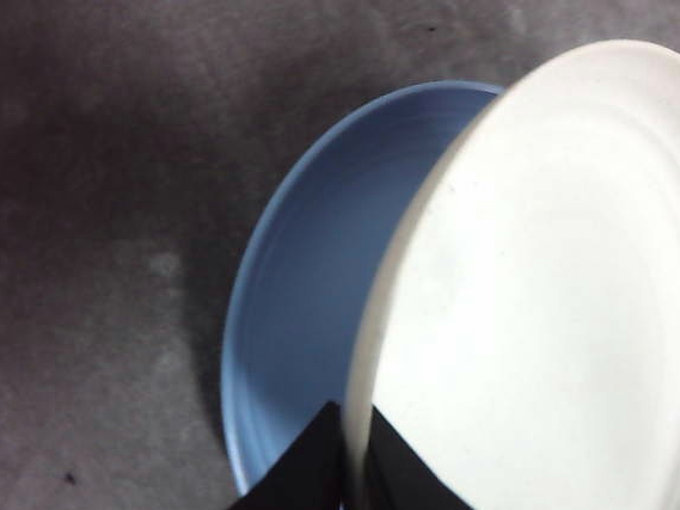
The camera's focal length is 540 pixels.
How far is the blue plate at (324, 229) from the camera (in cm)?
18.0
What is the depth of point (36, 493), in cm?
15.8
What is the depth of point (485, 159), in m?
0.137
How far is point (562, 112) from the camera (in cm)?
15.4
